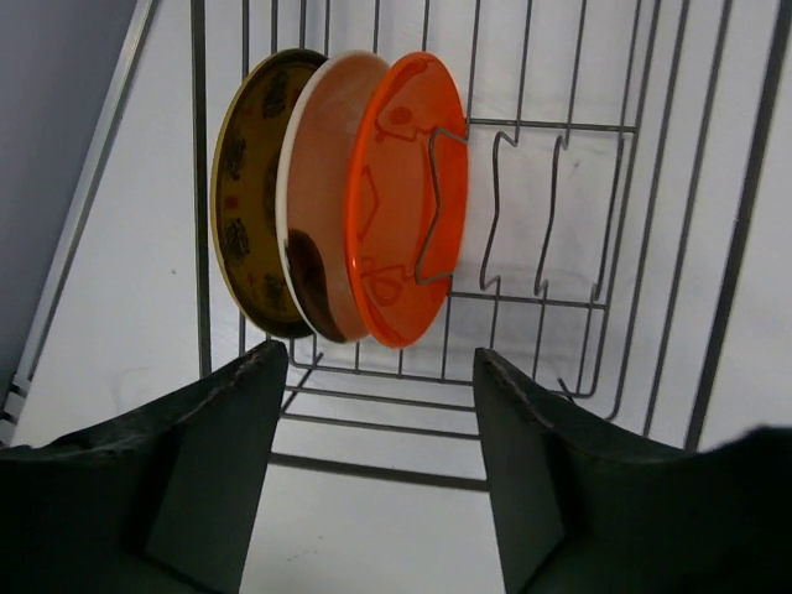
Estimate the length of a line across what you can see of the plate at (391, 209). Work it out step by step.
Real span ≈ 14.1 cm
Edge pixels: (401, 347), (412, 54)
Apparent span = √((412 − 401)² + (347 − 54)²) = 293 px
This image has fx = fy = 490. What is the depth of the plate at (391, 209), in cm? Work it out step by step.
Depth = focal length × real span ÷ apparent span = 490 × 14.1 ÷ 293 = 23.6 cm
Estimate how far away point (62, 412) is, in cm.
40.2
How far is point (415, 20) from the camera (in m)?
0.310
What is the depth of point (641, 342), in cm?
33.5
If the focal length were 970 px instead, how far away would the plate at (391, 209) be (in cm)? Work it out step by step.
Depth = focal length × real span ÷ apparent span = 970 × 14.1 ÷ 293 = 46.7 cm
